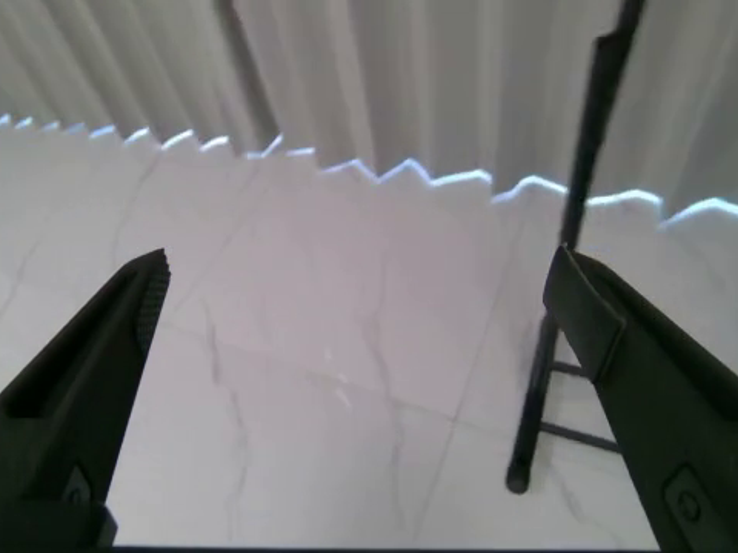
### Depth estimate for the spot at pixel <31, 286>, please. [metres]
1.449

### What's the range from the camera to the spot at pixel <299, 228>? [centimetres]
147.2

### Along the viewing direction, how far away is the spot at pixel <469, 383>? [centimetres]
110.3

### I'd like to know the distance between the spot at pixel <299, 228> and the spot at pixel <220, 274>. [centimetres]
26.7

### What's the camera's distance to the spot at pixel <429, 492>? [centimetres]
96.5

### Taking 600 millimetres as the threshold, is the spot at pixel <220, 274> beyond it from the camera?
Yes

